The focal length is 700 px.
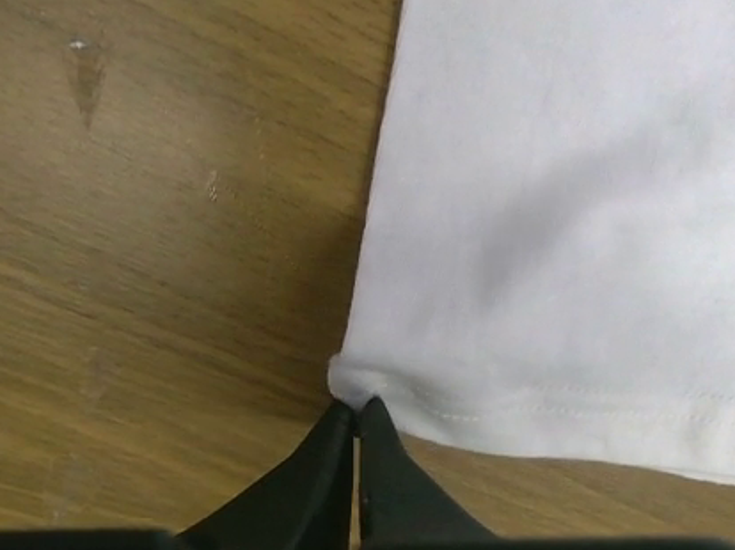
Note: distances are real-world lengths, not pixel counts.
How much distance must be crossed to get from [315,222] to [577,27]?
58 mm

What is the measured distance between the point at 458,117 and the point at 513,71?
1.2 centimetres

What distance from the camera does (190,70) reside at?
0.399ft

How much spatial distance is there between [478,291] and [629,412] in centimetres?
4.9

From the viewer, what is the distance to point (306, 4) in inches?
4.66

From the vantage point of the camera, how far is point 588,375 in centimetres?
15.1

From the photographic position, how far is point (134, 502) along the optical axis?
0.521 ft

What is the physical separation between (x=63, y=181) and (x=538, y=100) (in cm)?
8.7

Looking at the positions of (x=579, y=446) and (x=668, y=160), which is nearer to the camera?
(x=668, y=160)

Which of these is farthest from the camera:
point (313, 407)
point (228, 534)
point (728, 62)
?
point (313, 407)

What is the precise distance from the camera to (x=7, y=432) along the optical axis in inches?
5.85

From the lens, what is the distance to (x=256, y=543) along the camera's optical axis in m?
0.074

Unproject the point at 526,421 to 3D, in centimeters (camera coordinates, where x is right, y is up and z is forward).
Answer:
(3.6, -3.3, 15.6)

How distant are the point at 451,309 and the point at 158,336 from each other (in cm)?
6.0

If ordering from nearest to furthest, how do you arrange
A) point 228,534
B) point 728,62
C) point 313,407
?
1. point 228,534
2. point 728,62
3. point 313,407

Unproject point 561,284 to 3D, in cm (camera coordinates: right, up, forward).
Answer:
(4.0, -0.2, 14.2)

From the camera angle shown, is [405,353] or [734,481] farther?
[734,481]

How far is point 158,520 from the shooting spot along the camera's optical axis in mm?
161

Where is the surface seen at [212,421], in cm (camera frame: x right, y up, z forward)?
(-3.4, -3.2, 15.1)

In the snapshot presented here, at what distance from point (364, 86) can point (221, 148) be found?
28 millimetres

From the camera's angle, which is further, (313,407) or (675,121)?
(313,407)

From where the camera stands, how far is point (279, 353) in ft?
0.476

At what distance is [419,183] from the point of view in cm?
13.2
